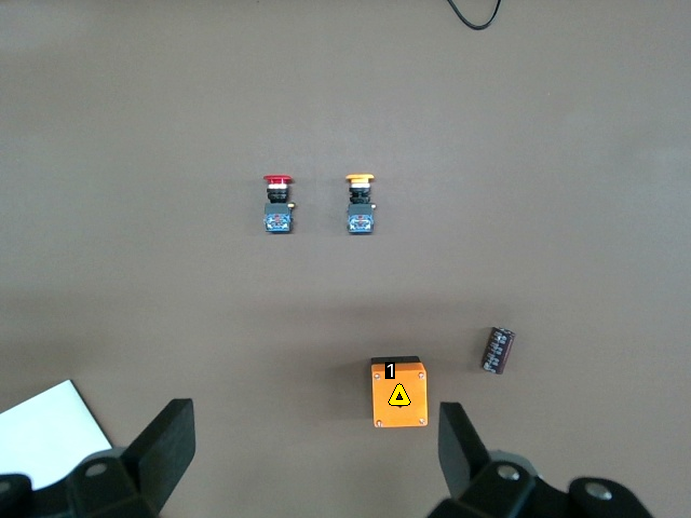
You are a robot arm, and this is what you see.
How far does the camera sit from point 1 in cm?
Approximately 56.9 cm
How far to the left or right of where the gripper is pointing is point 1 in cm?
Right by 8.3 cm
